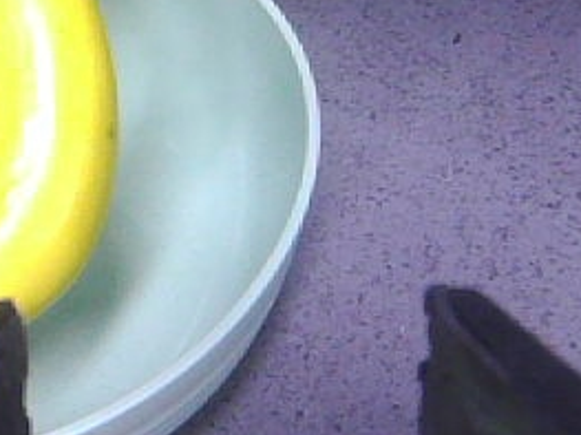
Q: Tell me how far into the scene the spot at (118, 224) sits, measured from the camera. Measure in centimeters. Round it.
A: Around 38 centimeters.
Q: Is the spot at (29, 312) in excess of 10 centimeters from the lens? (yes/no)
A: yes
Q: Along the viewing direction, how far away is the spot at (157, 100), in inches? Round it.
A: The spot at (157, 100) sits about 15 inches away.
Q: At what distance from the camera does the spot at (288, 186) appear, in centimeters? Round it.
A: 30 centimeters from the camera.
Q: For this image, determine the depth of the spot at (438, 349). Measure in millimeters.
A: Around 111 millimeters.
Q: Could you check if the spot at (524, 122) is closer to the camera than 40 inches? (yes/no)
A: yes
